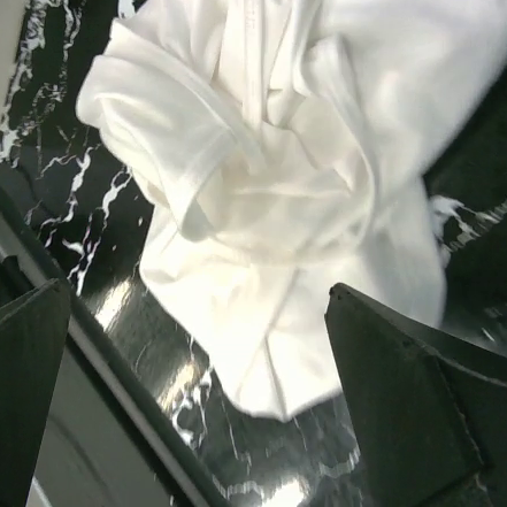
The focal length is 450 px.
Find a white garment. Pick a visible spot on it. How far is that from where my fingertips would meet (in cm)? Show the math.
Where the fingertips would meet: pixel (194, 294), depth ≈ 14.9 cm
White garment: pixel (278, 99), depth ≈ 18.9 cm
Forward = object depth - fingertip depth = 18.9 - 14.9 = 4.0 cm
Right of the fingertips ≈ 3.5 cm
Down from the fingertips ≈ -7.7 cm
Straight-line distance = sqrt(forward^2 + right^2 + down^2) = sqrt(4.0^2 + 3.5^2 + (-7.7)^2) = 9.4 cm
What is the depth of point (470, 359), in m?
0.08
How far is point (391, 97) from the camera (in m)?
0.17
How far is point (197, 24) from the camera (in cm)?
19.5
